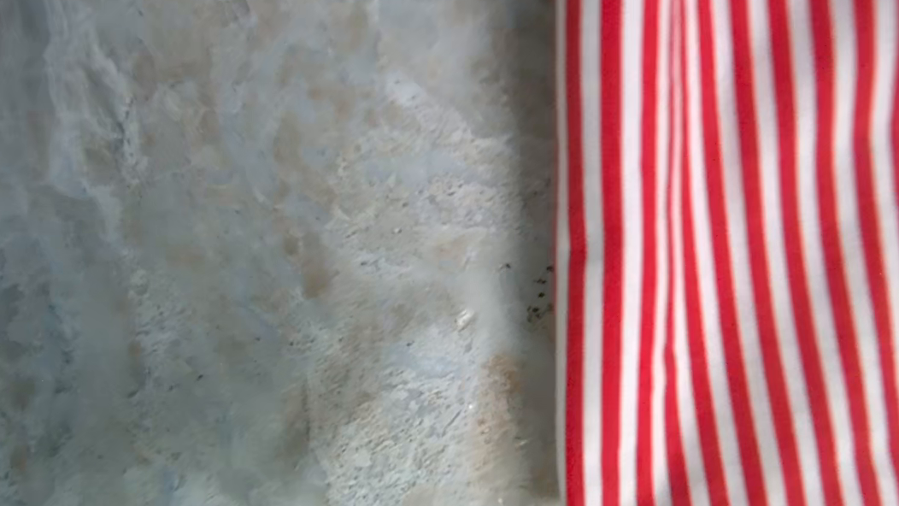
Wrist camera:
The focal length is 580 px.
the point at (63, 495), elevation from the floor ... 0.0 centimeters.
